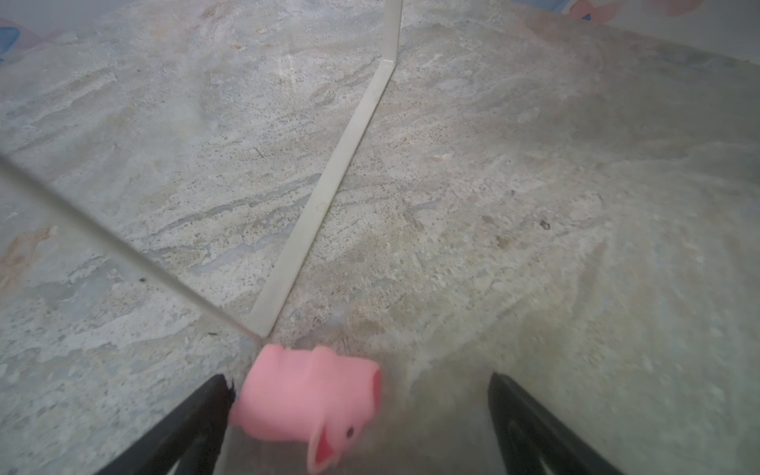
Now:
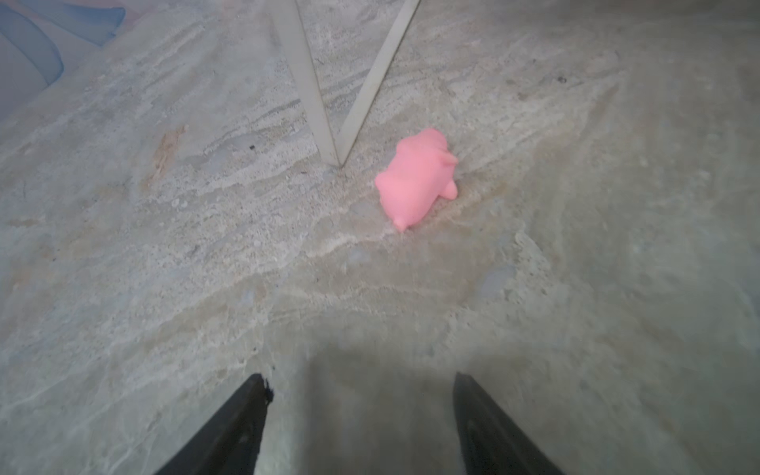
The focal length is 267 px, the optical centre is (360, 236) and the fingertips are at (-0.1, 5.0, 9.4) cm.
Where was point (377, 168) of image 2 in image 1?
[317, 336]
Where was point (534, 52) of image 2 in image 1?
[512, 180]
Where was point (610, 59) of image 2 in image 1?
[593, 204]
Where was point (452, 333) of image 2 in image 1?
out of view
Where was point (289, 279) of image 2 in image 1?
out of view
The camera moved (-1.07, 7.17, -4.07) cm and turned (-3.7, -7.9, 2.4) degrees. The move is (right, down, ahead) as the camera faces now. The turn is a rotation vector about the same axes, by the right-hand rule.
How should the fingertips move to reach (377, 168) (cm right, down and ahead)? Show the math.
Match in image 1: (317, 336)
Lens distortion: small
Corrected for the turn = (317, 336) rotated by (3.7, 7.9, -2.4) degrees = (358, 317)
Parallax in y = 317 - 168 = 149 px
Pixels from centre = 317 - 236 = 81 px
Depth = (focal length * move down - pixels from centre * move ahead) / parallax = (267 * 7.17 - 81 * (-4.07)) / 149 = (1914.39 - (-329.67)) / 149 = 2244.06 / 149 = 15.1 cm
Right of the camera: about 1.0 cm
Down from the camera: about -3.6 cm
Offset = (right, down, depth) - fingertips = (1.0, -3.6, 15.1) - (-0.1, 5.0, 9.4) = (1.1, -8.6, 5.7) cm
Would the fingertips close on that exact spot? no
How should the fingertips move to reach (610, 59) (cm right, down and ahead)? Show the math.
Match in image 1: (593, 204)
Lens distortion: small, but non-square pixels can throw off triangulation
Depth: about 16.4 cm
Right of the camera: about 15.5 cm
Down from the camera: about -10.3 cm
Offset = (right, down, depth) - fingertips = (15.5, -10.3, 16.4) - (-0.1, 5.0, 9.4) = (15.6, -15.3, 7.0) cm
Would the fingertips close on that exact spot? no
